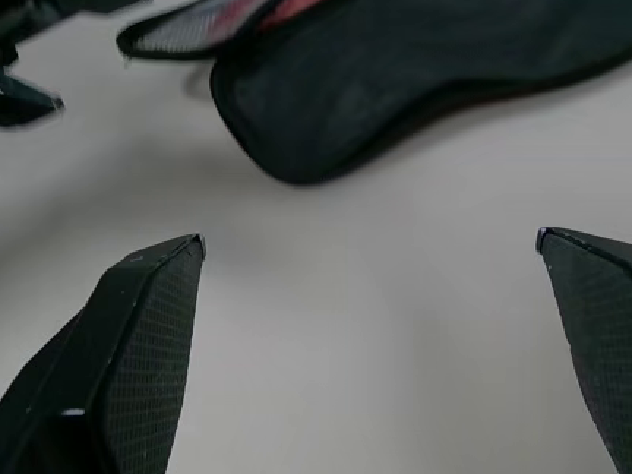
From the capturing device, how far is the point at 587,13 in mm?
293

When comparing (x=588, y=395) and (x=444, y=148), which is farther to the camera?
(x=444, y=148)

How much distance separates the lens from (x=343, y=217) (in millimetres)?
256

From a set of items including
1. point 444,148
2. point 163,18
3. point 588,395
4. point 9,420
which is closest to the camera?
point 9,420

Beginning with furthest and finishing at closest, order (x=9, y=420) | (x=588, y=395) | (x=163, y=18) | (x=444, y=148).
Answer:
(x=163, y=18) > (x=444, y=148) > (x=588, y=395) > (x=9, y=420)

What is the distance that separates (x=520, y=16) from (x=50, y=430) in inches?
12.58

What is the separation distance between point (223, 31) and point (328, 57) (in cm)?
7.0

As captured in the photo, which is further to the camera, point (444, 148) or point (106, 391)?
point (444, 148)

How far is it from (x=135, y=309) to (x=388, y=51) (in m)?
0.280

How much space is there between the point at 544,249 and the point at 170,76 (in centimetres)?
36.7

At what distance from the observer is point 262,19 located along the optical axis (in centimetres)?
34.7

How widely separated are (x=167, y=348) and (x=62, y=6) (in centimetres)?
20.1

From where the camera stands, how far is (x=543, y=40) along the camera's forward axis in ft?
0.947

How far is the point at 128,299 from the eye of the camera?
73 millimetres

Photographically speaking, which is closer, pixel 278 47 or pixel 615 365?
pixel 615 365

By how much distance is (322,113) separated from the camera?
30.0cm

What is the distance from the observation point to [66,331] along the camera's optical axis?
69 mm

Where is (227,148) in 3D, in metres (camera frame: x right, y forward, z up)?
(-0.050, 0.327, 0.051)

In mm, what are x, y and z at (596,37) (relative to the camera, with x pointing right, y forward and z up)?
(139, 278, 99)

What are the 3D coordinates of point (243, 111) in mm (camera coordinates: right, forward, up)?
(-41, 323, 71)

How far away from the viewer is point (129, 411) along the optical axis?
6.7cm

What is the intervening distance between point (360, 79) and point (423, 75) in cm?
3.5

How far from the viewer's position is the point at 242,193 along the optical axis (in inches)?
11.54
